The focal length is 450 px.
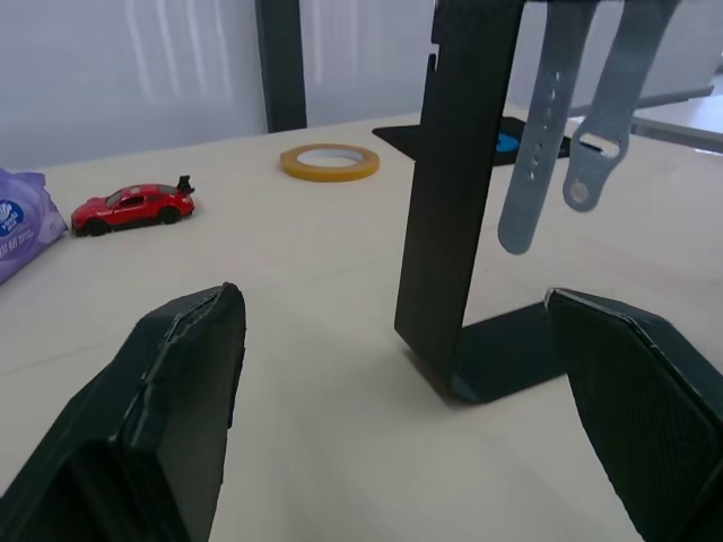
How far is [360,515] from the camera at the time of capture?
0.16 m

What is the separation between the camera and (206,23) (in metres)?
0.71

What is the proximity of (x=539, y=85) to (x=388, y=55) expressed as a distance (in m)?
0.79

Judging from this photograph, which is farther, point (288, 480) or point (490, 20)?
point (288, 480)

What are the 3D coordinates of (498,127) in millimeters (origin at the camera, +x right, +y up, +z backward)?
(46, 47, -142)

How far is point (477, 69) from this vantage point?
0.14m

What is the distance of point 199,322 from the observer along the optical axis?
0.241 ft

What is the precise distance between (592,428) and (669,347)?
0.03 metres

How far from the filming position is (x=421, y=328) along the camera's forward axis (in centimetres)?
20.8

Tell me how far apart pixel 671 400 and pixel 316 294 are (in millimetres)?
240

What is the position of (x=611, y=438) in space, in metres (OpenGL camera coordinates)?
(0.044, -0.029, -0.076)

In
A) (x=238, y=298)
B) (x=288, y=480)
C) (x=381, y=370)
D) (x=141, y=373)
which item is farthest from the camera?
(x=381, y=370)

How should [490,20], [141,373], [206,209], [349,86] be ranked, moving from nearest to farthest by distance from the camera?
[141,373] < [490,20] < [206,209] < [349,86]

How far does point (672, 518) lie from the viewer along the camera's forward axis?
0.06 m

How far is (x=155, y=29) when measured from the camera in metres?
0.68

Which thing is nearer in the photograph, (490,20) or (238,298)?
(238,298)

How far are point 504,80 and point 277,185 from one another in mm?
366

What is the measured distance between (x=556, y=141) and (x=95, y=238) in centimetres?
35.9

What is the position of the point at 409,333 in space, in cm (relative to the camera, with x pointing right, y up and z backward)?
(2.6, -3.0, -21.9)

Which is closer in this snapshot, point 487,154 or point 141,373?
point 141,373

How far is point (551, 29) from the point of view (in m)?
0.15

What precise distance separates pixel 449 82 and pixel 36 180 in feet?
1.11

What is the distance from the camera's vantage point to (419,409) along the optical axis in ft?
0.68
